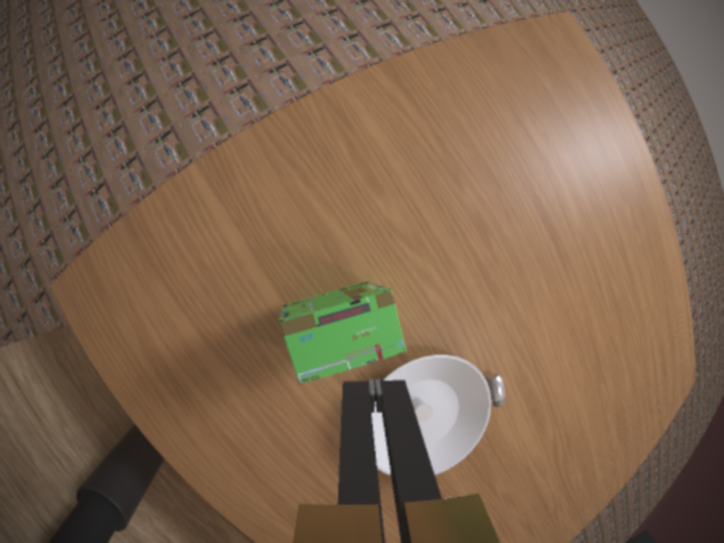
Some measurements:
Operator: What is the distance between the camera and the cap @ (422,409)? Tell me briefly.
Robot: 13.7 inches, roughly.
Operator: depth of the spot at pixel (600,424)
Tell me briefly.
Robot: Somewhere near 17.9 inches.
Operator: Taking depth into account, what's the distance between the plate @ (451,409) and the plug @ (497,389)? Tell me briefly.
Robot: Estimated: 2.5 inches.
